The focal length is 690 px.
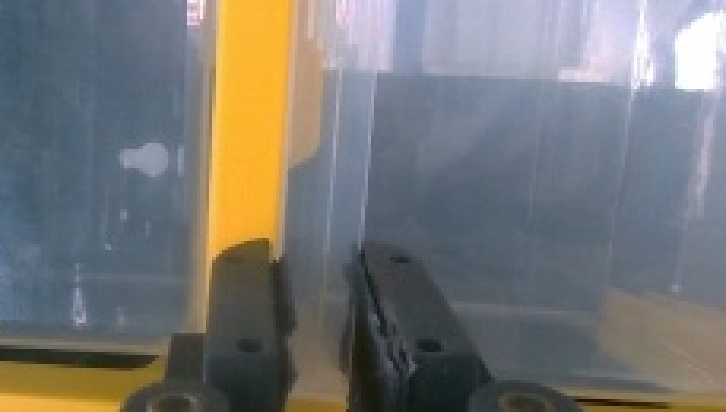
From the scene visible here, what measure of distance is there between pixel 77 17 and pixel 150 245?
1.34 inches

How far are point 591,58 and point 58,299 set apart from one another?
0.269ft

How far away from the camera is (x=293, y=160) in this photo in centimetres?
9.4

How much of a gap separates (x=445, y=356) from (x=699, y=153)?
0.168ft

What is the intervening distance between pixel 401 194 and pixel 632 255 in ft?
0.109

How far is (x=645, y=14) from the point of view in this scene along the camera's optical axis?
0.334ft

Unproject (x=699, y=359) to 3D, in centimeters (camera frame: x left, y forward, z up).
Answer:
(-4.6, 10.4, -2.2)

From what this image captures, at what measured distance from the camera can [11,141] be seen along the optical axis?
93 millimetres

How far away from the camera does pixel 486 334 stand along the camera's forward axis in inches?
4.04

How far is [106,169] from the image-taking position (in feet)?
0.312

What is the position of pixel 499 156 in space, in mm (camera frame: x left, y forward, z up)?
(-18, 101, 7)

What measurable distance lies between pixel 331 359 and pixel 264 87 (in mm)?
38

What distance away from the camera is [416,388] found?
7.5 cm

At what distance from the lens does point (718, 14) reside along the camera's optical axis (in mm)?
102

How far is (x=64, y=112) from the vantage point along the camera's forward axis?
94 millimetres

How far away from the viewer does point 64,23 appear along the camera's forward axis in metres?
0.094

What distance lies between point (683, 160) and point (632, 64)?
1.5 centimetres

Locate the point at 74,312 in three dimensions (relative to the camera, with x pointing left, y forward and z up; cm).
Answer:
(4.2, 9.5, -1.5)
